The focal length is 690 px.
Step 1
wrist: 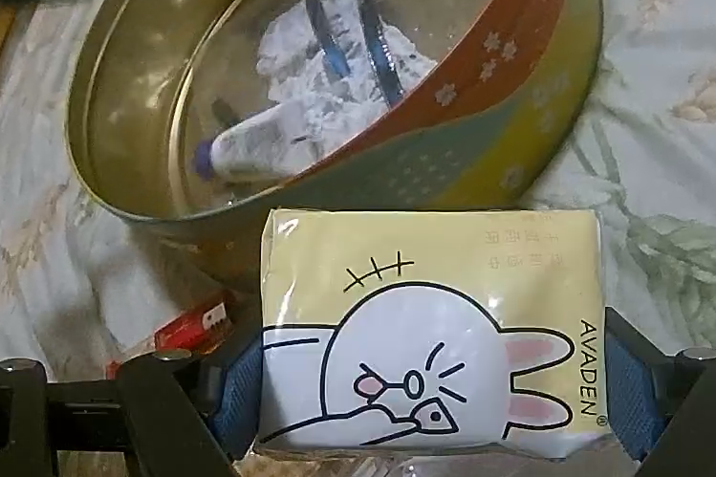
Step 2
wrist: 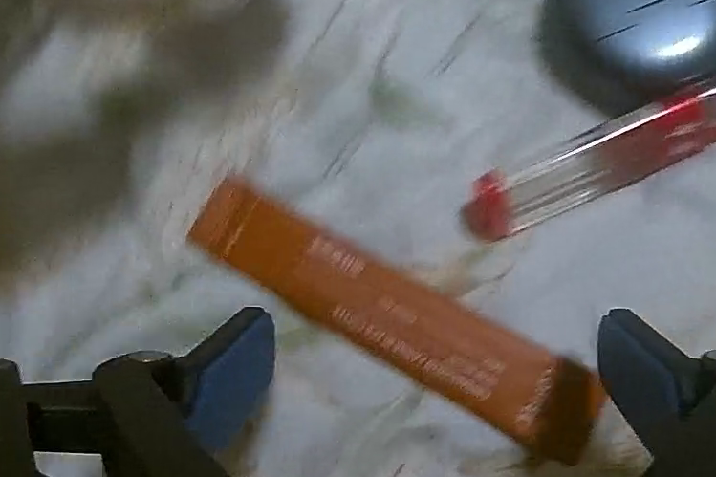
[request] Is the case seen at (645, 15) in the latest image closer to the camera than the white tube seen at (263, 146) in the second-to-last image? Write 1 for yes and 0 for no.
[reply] 1
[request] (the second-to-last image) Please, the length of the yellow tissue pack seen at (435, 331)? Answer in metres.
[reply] 0.061 meters
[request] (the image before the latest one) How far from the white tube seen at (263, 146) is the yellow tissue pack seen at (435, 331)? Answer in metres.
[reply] 0.192 meters
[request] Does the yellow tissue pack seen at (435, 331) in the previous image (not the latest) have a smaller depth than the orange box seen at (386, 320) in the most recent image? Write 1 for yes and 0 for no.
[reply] 1
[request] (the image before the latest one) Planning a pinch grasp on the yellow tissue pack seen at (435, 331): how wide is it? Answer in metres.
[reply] 0.043 meters
